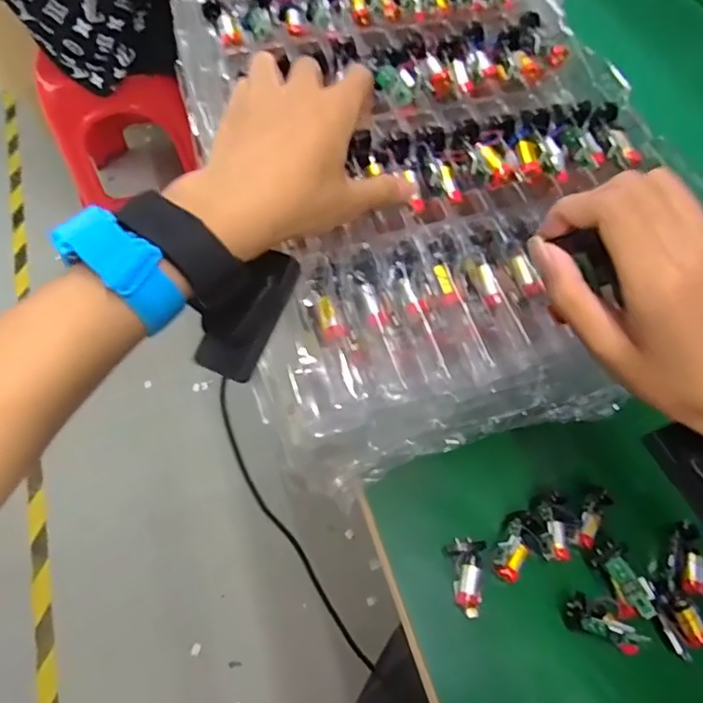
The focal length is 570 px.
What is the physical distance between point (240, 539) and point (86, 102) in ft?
3.172

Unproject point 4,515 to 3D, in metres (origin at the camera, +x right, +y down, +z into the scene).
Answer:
(-1.049, 0.491, 1.738)

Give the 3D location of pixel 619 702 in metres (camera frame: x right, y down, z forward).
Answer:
(0.193, 0.251, 0.419)

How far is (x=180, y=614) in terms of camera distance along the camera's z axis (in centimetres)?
109.5

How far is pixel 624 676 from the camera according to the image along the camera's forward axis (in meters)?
0.427

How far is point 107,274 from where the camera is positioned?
230mm

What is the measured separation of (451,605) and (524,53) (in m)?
0.444

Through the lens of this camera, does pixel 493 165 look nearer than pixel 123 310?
No

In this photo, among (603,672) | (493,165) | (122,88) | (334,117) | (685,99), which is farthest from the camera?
(122,88)

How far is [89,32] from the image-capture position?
1.034 meters

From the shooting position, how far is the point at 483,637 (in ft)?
1.444

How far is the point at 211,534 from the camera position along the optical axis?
3.779 ft

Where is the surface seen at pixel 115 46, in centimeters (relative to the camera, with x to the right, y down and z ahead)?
(-45.0, -58.2, 105.5)

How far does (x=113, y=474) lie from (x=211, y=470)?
184mm

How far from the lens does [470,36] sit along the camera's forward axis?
45.8cm

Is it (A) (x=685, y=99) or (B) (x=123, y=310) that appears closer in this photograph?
(B) (x=123, y=310)

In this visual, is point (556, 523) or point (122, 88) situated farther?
point (122, 88)

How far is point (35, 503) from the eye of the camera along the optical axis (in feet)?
4.034

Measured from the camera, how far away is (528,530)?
1.504 ft

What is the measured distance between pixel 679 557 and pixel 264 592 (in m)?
0.860

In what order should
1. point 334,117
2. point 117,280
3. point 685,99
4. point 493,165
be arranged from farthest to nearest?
point 685,99 → point 493,165 → point 334,117 → point 117,280

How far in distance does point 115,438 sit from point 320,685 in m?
0.596

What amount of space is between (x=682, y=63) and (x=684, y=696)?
2.738 ft
